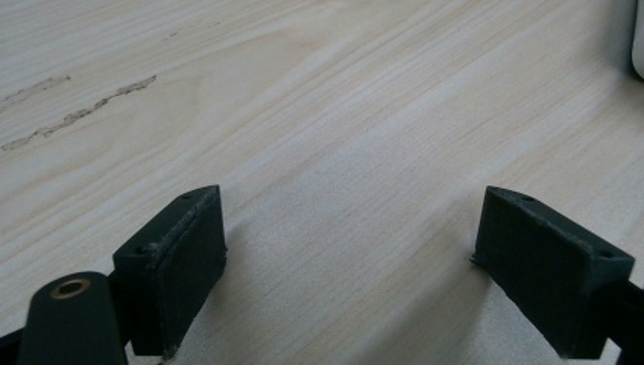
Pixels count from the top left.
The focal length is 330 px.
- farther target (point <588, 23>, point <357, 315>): Point <588, 23>
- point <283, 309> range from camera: 100 mm
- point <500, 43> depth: 153 mm
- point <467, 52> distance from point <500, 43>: 18 mm
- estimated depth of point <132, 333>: 62 mm
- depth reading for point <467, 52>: 150 mm
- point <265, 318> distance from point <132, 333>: 43 mm
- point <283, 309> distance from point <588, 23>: 192 mm
